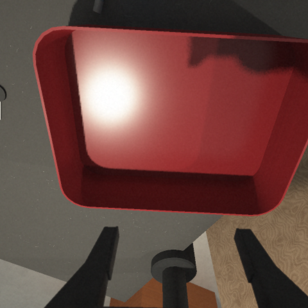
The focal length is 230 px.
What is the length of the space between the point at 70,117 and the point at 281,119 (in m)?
0.26

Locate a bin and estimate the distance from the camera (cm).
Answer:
(180,115), 29.2 cm

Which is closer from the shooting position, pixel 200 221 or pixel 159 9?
pixel 159 9

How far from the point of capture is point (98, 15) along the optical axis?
9.46 inches

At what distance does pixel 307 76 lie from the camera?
0.23 m

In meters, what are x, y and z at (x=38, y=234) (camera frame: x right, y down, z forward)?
(-0.214, 0.150, 0.422)

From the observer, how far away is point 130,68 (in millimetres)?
264

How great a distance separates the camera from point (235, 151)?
316 millimetres

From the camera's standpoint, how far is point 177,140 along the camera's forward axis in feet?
1.02

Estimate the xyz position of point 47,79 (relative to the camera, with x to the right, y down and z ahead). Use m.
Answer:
(-0.104, -0.072, 0.222)

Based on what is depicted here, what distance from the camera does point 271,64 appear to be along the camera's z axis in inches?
10.14

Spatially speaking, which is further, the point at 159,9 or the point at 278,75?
the point at 278,75

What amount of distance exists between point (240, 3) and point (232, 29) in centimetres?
2.4

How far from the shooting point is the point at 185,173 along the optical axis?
13.32 inches

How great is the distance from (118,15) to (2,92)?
17.2 cm

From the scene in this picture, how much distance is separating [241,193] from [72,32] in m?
0.29

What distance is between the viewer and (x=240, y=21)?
0.24 m

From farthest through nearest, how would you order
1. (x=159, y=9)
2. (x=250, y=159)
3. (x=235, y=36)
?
(x=250, y=159) → (x=159, y=9) → (x=235, y=36)
